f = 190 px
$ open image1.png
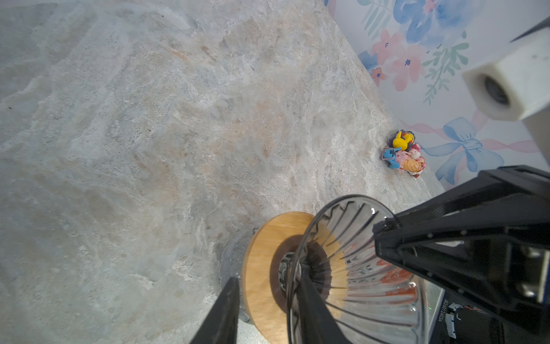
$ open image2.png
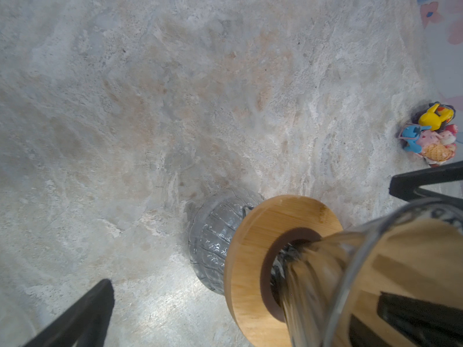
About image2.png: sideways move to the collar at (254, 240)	0.03 metres right
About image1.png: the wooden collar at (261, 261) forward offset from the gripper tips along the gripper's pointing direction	0.05 metres
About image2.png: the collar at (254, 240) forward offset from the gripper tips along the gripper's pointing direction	0.03 metres
